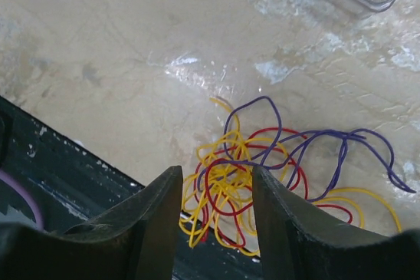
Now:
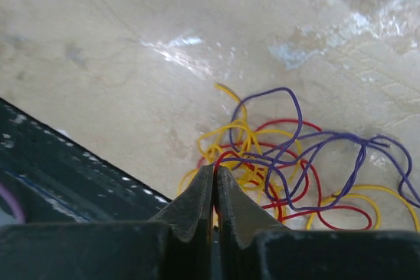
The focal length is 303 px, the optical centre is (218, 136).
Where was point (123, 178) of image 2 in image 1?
[130, 184]
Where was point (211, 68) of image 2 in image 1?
[207, 84]
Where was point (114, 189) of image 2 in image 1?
[122, 194]
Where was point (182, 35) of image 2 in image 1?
[181, 56]
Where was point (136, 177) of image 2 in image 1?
[142, 183]
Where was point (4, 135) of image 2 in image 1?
[29, 145]
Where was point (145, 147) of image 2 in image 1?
[150, 155]
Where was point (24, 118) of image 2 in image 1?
[46, 130]
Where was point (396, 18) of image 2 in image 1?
[365, 37]
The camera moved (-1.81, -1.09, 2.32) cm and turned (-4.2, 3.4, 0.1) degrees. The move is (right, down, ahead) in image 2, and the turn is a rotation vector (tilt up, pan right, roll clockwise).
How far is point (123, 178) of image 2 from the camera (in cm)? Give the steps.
Match in image 1: (130, 184)
Lens distortion: small
Corrected for the turn = (130, 184) rotated by (4.2, -3.4, -0.1) degrees = (111, 162)
Shift in y = 162 - 178 = -16 px
Pixels from centre = 162 - 136 = 26 px
Depth = (focal length * move down - pixels from centre * move ahead) / shift = (303 * (-1.09) - 26 * 2.32) / (-16) = (-330.27 - 60.32) / (-16) = -390.59 / (-16) = 24.4 cm
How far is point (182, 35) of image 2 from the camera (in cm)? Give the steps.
Match in image 1: (181, 56)
Lens distortion: small
Corrected for the turn = (181, 56) rotated by (4.2, -3.4, -0.1) degrees = (161, 31)
Shift in x = 161 - 182 = -21 px
Pixels from centre = 161 - 218 = -57 px
Depth = (focal length * move right - pixels from centre * move ahead) / shift = (303 * (-1.81) - (-57) * 2.32) / (-21) = (-548.43 - (-132.24)) / (-21) = -416.19 / (-21) = 19.8 cm
